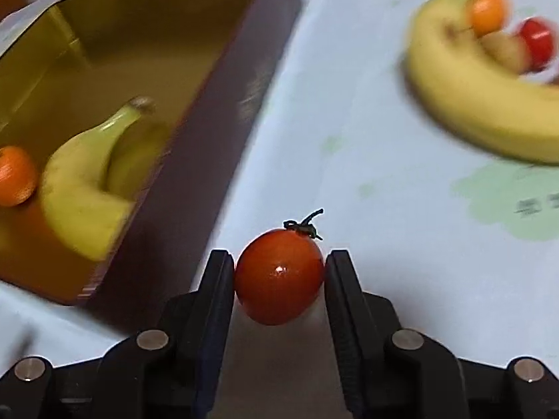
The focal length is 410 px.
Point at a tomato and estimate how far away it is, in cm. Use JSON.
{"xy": [279, 277], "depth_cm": 10.7}
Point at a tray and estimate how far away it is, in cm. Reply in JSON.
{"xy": [214, 154], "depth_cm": 17.8}
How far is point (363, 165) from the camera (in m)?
0.181
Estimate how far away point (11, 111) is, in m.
0.339
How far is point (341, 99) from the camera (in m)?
0.213
